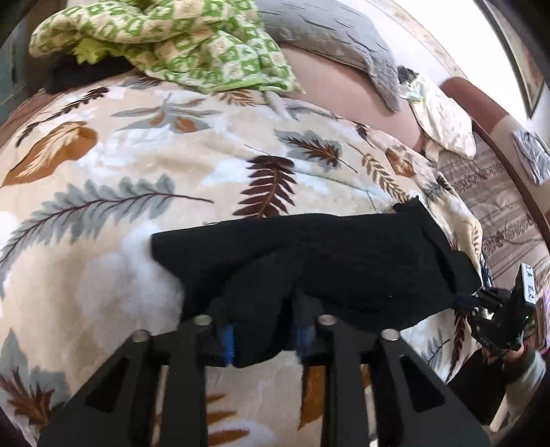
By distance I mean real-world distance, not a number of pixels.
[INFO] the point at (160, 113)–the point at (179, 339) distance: 12.1 in
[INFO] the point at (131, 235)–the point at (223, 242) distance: 3.0 in
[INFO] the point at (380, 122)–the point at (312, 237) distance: 25.9 in
